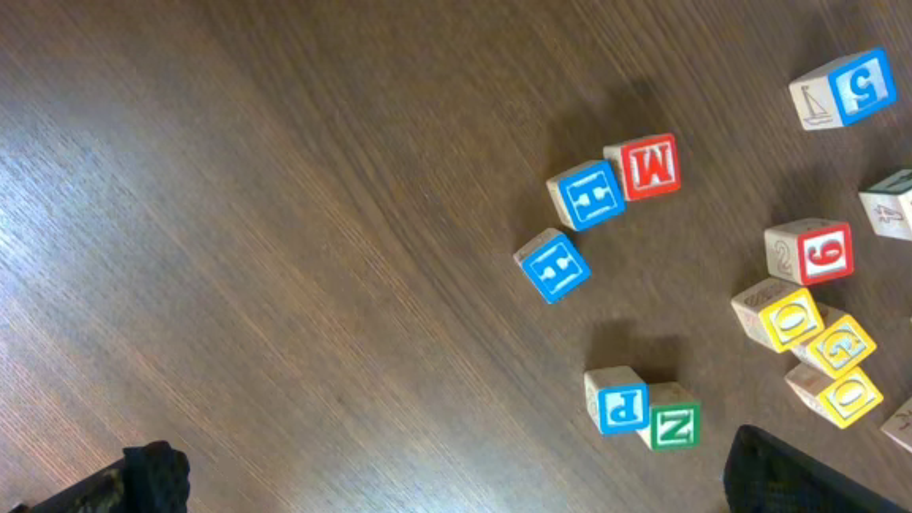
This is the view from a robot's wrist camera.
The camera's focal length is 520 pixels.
Prompt: Given the red-faced cube near <811, 260>, is the blue-faced cube near <586, 192> left or right of it in the image?
Response: Left

Prompt: If the camera-carrying gripper advances 0.3 m, do the fingertips stop short of the point even with the red-faced cube near <811, 260>? Answer yes or no.
Response: No

Prompt: Left or right: which way does the red-faced cube near <811, 260> travel to reach the green-faced cube near <670, 434> in this shot?
Response: Left

Prompt: Picture-wise, is the blue-faced cube near <586, 192> up or down from the green-faced cube near <670, 434>?
Response: Up

